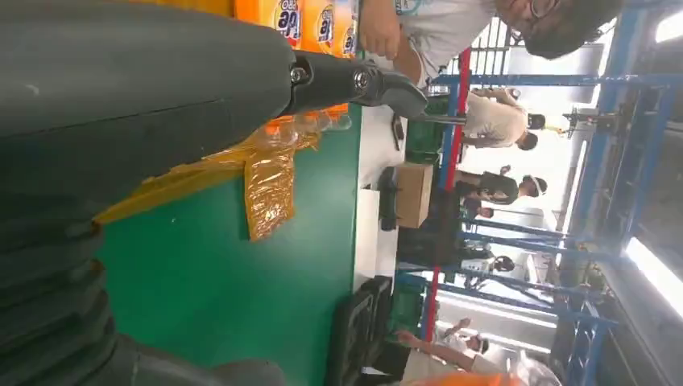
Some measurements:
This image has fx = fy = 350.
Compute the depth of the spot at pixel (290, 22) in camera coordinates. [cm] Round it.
40 cm.
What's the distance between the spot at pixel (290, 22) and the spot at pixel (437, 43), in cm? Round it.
68 cm.
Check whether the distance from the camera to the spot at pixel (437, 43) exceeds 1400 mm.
No.
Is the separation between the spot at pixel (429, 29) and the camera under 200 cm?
Yes.
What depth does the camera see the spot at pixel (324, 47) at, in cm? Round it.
45 cm.
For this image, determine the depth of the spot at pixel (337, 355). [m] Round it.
0.81 m.
